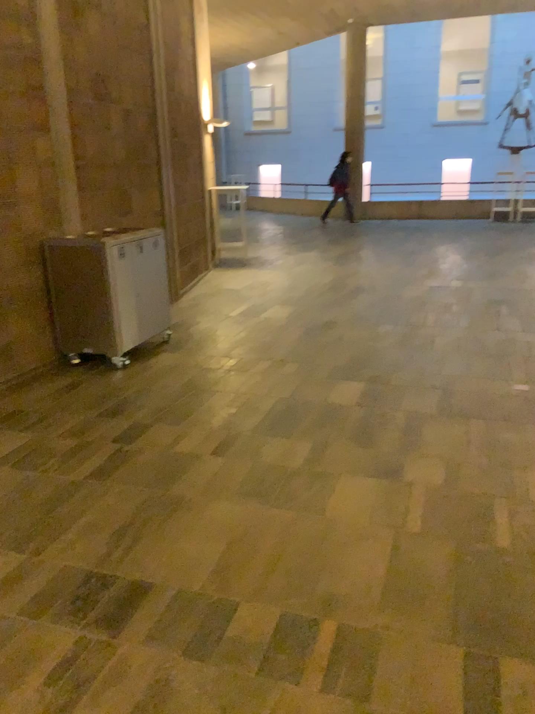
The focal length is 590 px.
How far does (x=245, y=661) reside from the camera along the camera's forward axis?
1.90 metres

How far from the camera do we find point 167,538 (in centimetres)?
254

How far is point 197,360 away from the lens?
16.1 ft

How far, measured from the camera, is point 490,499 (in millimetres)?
2785

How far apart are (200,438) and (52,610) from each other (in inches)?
57.2

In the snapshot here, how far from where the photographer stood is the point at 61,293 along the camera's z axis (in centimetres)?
460

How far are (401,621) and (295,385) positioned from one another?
2.34 metres

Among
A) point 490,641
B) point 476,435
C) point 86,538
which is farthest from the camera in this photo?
point 476,435

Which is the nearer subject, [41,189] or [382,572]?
[382,572]

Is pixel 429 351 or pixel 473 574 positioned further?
pixel 429 351

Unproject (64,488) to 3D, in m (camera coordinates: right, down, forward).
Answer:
(-1.02, 0.70, 2.98)

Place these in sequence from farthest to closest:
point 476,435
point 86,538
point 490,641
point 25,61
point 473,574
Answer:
1. point 25,61
2. point 476,435
3. point 86,538
4. point 473,574
5. point 490,641

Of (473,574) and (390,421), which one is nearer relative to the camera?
(473,574)

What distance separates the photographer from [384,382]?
14.1 feet

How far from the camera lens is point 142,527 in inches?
104

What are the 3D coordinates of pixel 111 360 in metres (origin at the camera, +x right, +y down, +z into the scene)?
(-1.25, 0.09, 4.77)

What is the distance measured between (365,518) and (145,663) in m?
1.15

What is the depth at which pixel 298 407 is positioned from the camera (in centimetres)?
389

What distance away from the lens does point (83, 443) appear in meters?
3.46

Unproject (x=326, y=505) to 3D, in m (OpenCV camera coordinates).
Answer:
(0.28, 0.73, 2.78)

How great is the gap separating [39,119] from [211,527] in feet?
11.6

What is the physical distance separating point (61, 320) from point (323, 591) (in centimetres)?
326

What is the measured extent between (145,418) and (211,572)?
162cm
